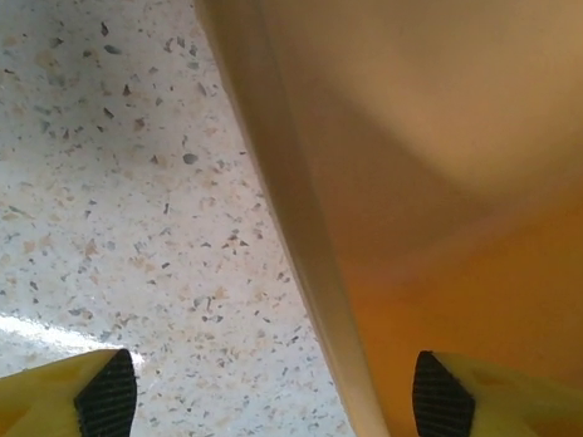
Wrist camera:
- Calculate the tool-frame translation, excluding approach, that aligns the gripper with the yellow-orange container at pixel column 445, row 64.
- 4.4 cm to the right / 4.5 cm up
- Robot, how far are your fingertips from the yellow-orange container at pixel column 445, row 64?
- 9.0 cm
